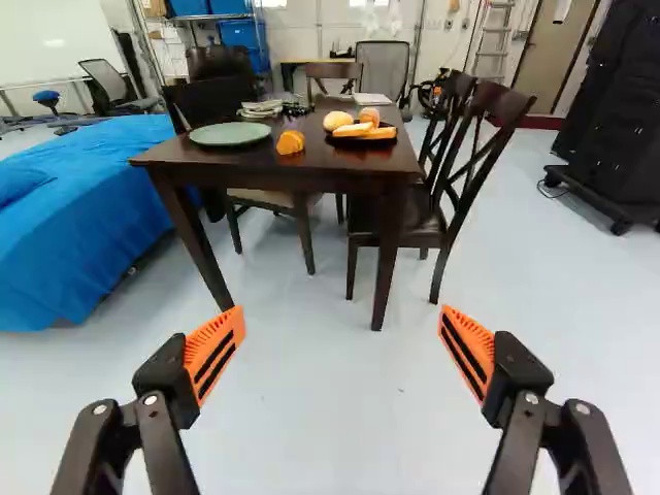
**Question:** What's the distance from my viewpoint to point (560, 118)? No need to be exact.
**Answer:** 4139 millimetres.

**Question:** From where this photo was taken, how far away is the green plate? No need to be exact.
**Answer:** 839 millimetres.

**Question:** So how far is point (390, 299) from point (528, 173)? No need to be exact.
**Answer:** 2347 millimetres.

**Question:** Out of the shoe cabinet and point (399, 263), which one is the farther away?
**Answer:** I can't tell, because I don't see any shoe cabinet.

**Question:** Tell me if the croissant near (290, 142) is beyond 1000 millimetres from the camera.
**Answer:** No.

